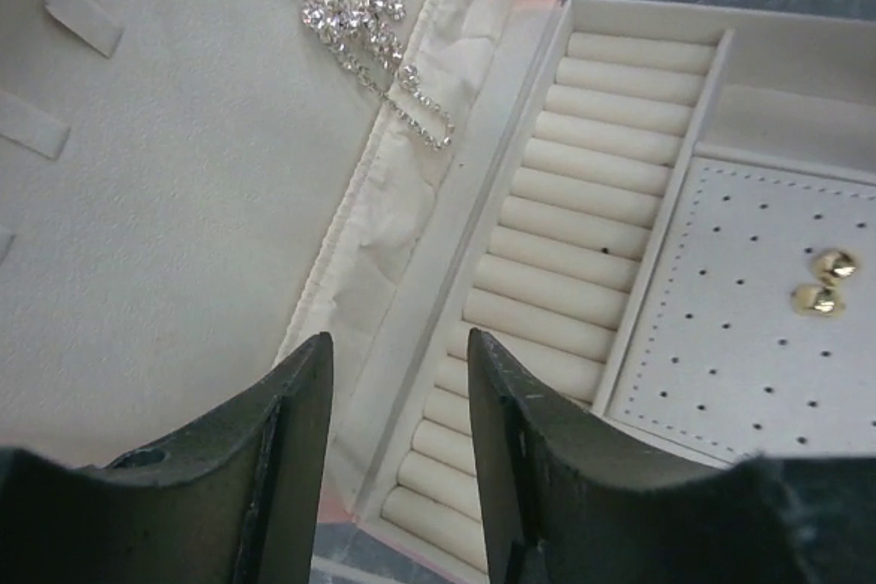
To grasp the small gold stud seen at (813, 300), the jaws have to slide right.
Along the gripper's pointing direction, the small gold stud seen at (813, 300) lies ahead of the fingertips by 3.1 cm.
